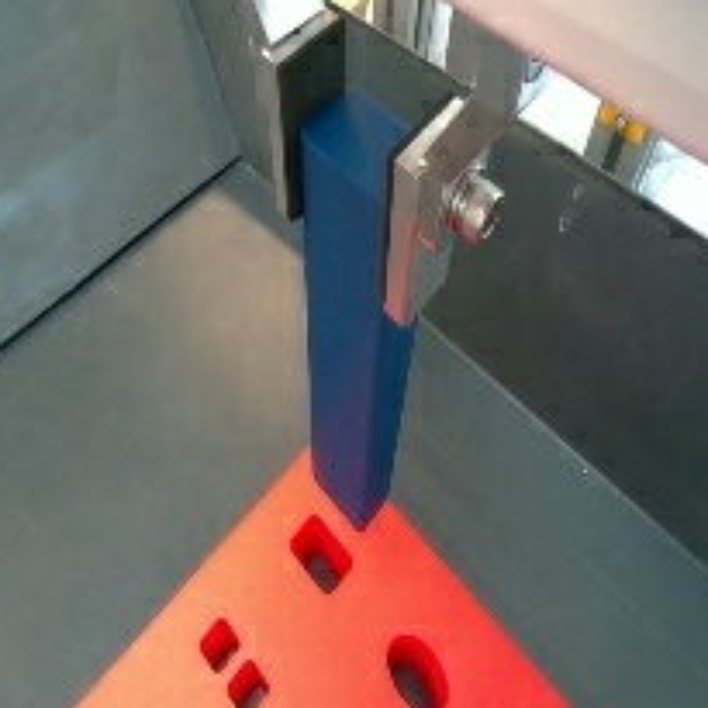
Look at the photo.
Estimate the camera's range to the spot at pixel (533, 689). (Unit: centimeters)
30.0 centimeters.
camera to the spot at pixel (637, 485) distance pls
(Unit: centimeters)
40.2 centimeters.
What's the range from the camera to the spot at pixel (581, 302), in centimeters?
37.3 centimeters.
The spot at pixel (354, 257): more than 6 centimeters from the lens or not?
Yes.
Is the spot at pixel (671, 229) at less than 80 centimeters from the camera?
Yes.
